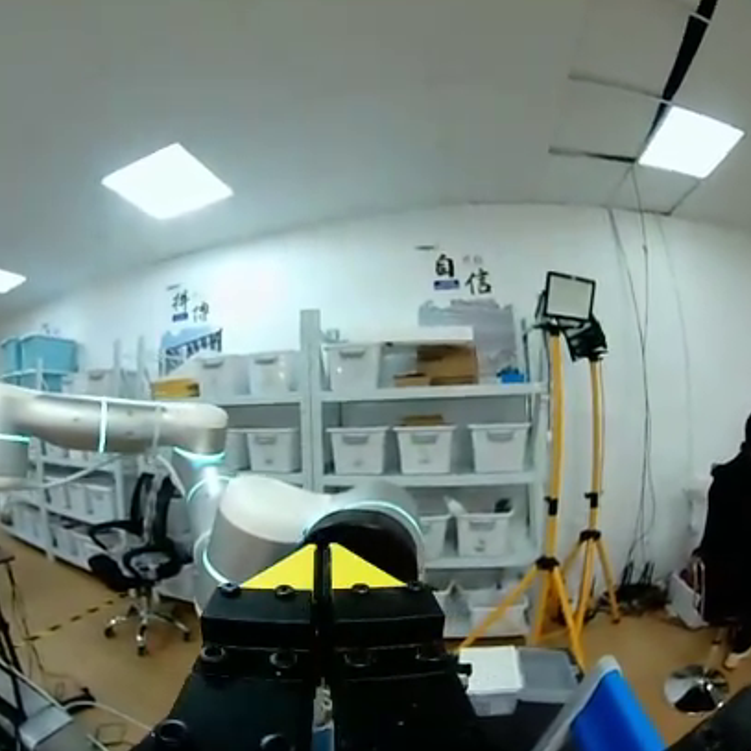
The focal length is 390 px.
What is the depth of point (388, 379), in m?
2.110
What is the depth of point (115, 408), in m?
0.610
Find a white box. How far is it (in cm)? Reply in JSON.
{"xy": [360, 447], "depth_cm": 186.6}
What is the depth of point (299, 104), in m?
1.379
